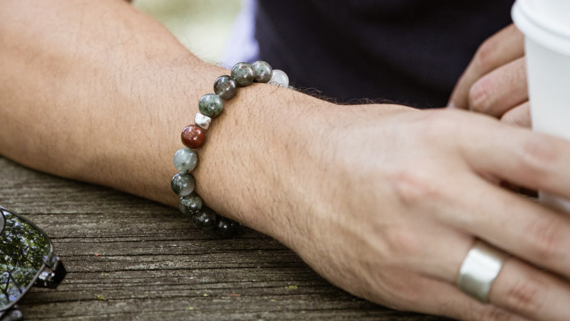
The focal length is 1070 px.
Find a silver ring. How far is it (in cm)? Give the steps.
Position in the image: (480, 270)
Edge pixels: (470, 295), (491, 245)
Size in pixels = sqrt((491 - 470)^2 + (295 - 245)^2) = 54 px
Real size: about 1.9 cm
Distance = focal length * real size / size in pixels = 1070 * 1.9 / 54 = 37.6 cm
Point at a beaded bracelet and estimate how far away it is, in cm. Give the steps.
Position in the image: (199, 137)
Edge pixels: (189, 216), (241, 63)
Size in pixels = sqrt((241 - 189)^2 + (216 - 63)^2) = 162 px
Real size: about 6.8 cm
Distance = focal length * real size / size in pixels = 1070 * 6.8 / 162 = 44.9 cm
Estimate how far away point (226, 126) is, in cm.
45.3
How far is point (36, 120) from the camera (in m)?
0.498
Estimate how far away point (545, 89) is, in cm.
37.8
